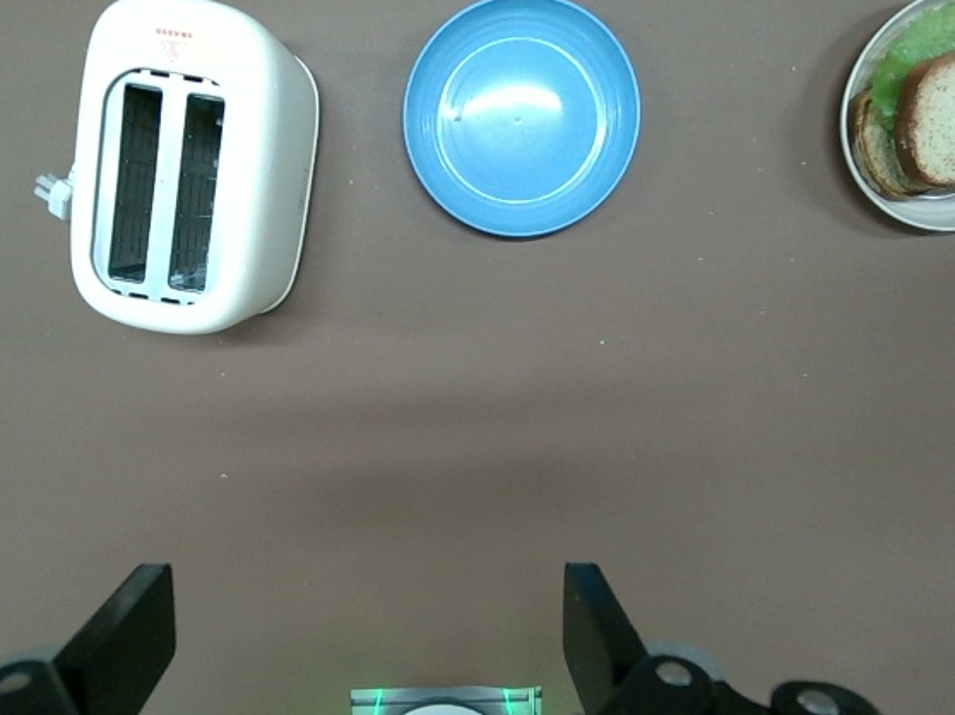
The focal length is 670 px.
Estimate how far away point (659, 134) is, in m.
0.58
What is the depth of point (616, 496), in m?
0.63
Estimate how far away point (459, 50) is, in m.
0.56
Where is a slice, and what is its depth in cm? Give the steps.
Location: (926, 105)
Edge pixels: (925, 62), (925, 183)
Apparent size = 183 - 62 = 121 px
Physical size ≈ 9.4 cm
Distance = focal length · physical size / apparent size = 670 · 9.4 / 121 = 52.0 cm
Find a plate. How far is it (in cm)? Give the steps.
Location: (522, 89)
Edge pixels: (404, 115), (639, 115)
Apparent size = 639 - 404 = 235 px
Physical size ≈ 19.7 cm
Distance = focal length · physical size / apparent size = 670 · 19.7 / 235 = 56.2 cm
